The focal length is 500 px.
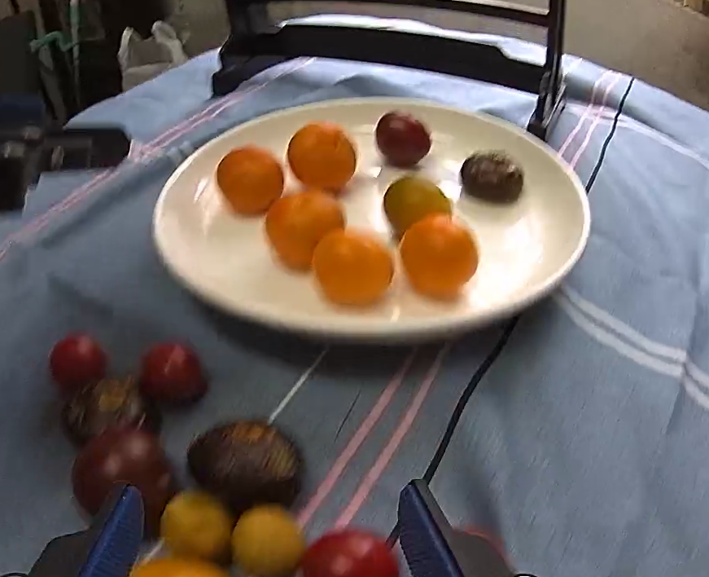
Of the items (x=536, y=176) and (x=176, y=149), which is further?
(x=176, y=149)

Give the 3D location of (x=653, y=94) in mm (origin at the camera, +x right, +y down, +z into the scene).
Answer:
(375, -249, 508)

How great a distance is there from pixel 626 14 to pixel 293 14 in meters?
0.859

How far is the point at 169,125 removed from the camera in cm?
44.7

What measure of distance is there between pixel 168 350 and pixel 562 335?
0.189m

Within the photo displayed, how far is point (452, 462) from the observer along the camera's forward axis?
0.612ft

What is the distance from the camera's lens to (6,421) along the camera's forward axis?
0.202m

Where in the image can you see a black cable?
(466,394)

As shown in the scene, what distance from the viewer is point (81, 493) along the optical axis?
152 mm

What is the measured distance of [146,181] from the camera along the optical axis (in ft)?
1.164

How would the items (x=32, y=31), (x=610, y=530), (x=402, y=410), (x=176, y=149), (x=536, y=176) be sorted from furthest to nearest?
1. (x=32, y=31)
2. (x=176, y=149)
3. (x=536, y=176)
4. (x=402, y=410)
5. (x=610, y=530)

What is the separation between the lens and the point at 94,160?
16.5 cm

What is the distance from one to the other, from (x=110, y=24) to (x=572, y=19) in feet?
4.365

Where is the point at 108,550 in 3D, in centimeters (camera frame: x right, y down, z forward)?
(-4.8, 5.2, 8.1)

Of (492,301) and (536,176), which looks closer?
(492,301)

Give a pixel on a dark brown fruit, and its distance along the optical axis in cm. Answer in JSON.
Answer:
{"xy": [492, 176], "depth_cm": 30.4}

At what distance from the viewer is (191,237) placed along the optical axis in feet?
0.930

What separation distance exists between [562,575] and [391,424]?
0.311 feet

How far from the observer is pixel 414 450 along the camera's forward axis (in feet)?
0.635

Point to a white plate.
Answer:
[189,248]
